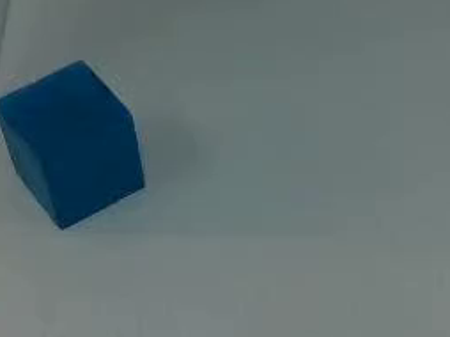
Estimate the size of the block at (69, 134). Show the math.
True size ≈ 6.8 cm
Edge pixels: (41, 78), (105, 206)
Apparent size = √((105 - 41)² + (206 - 78)²) = 143 px
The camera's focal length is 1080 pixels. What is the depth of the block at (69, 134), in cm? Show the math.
Distance from the camera = focal length × true size / apparent size = 1080 × 6.8 / 143 = 51.4 cm
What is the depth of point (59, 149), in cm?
49.2
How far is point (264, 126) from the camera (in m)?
0.566
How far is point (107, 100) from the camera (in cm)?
50.8
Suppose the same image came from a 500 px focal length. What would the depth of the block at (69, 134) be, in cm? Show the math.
Distance from the camera = focal length × true size / apparent size = 500 × 6.8 / 143 = 23.8 cm
